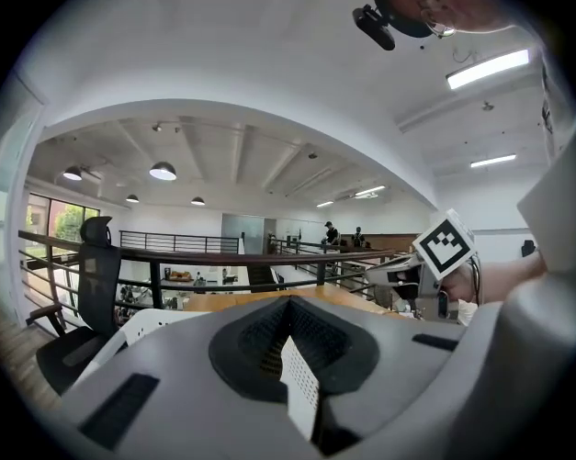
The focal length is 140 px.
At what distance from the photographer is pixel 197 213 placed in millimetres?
5503

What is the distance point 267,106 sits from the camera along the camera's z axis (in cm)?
93.2

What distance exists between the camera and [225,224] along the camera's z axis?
19.958 feet

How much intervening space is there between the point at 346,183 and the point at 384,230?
2.31m

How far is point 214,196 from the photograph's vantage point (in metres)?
5.57

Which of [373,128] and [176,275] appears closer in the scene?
[373,128]

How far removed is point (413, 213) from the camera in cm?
380.6

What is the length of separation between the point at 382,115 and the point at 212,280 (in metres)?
8.39

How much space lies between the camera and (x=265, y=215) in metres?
6.46

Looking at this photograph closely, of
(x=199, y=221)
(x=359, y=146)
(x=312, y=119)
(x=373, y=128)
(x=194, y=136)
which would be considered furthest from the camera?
(x=199, y=221)

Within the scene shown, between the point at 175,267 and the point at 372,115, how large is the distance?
361.52 inches

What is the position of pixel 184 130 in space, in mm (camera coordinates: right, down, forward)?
(-2529, -2416, 2465)

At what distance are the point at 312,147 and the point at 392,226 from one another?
3.92 m

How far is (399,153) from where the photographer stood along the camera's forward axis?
6.210ft

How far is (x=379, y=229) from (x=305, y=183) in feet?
11.10

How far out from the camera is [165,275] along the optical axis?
225.12 inches

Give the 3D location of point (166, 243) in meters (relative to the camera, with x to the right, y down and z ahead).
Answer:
(-5.272, 0.606, 4.893)

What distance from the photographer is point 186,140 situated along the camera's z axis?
2.77 metres

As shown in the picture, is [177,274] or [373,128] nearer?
[373,128]

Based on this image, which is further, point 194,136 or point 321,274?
point 194,136

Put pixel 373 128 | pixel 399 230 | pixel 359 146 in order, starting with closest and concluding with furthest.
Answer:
pixel 359 146 < pixel 373 128 < pixel 399 230

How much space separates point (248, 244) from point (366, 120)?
6.25m

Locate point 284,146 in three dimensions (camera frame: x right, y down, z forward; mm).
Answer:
(-108, -2415, 3637)
